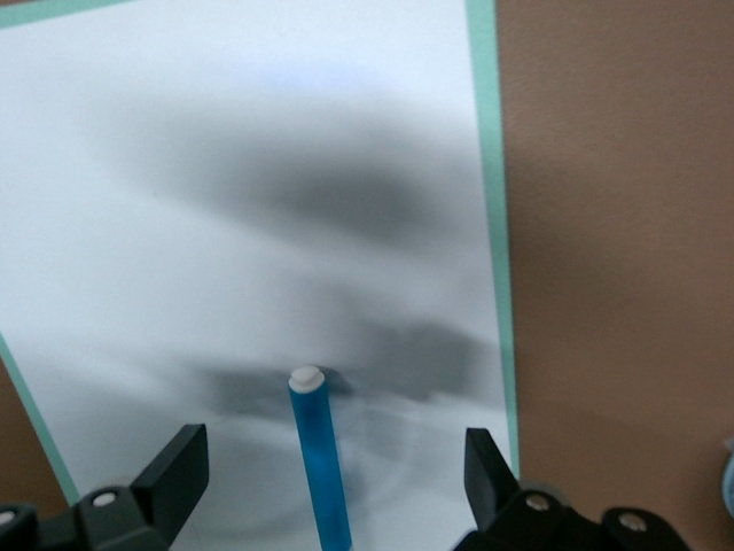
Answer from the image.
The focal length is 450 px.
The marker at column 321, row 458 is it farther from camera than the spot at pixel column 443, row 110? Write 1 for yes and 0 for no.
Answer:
1
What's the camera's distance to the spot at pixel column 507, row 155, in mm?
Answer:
Roughly 168 mm from the viewpoint.
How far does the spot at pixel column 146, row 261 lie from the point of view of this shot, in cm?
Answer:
18.0 cm, roughly.
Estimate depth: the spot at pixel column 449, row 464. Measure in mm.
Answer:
It's roughly 210 mm from the lens.
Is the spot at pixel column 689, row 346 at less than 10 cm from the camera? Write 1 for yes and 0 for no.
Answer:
0
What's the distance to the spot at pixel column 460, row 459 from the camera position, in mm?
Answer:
That's 210 mm.
